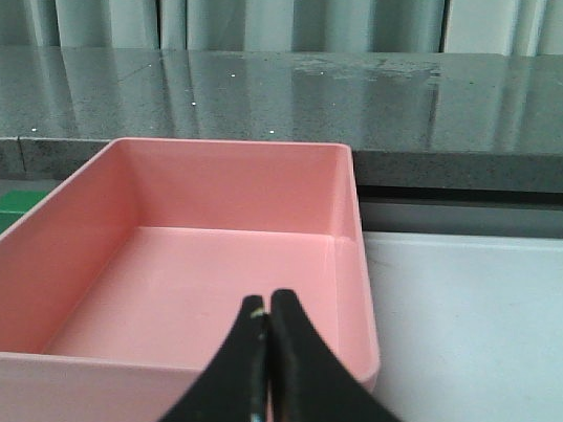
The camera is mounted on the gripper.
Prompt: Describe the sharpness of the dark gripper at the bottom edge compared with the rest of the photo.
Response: Blurry and out of focus

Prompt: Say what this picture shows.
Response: An empty pink bin sits on a pale surface in front of a dark, speckled stone-like ledge, with a blurry dark gripper at the bottom edge.

Prompt: How far does the camera sit from the pink bin seen at (144, 365)?
Response: Approx. 9 inches.

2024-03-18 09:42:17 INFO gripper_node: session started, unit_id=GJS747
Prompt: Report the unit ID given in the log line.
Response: The unit ID in the log line is GJS747.

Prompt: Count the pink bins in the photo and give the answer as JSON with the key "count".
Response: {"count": 1}

